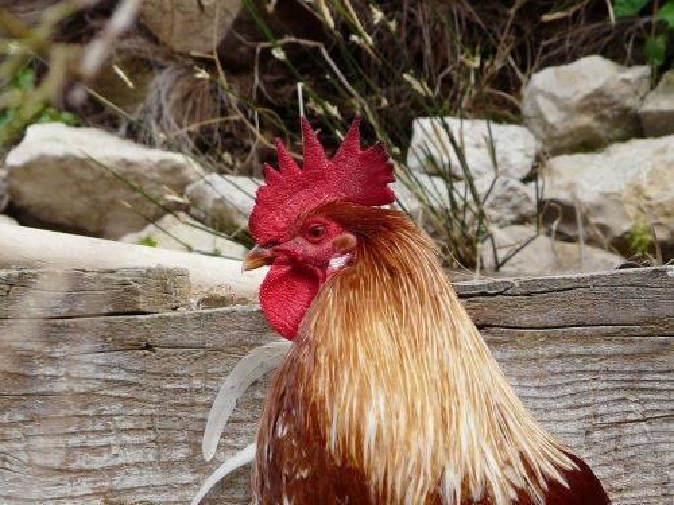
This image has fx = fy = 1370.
* **the white rock located at column 88, row 181 size along longest axis (m):** 0.22
* **the white rock located at column 88, row 181 depth from viewpoint (m):** 1.61
